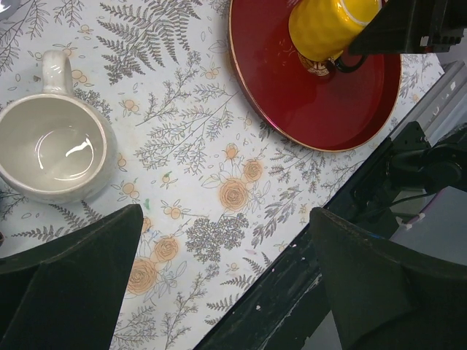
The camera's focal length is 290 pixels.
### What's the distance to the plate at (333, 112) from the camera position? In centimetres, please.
Close to 42.9 cm.

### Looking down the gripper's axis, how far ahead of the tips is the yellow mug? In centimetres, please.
Close to 29.0 cm.

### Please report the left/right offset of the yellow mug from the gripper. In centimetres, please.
Roughly 11.9 cm right.

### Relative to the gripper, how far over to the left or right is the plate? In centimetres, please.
Should be 15.8 cm right.

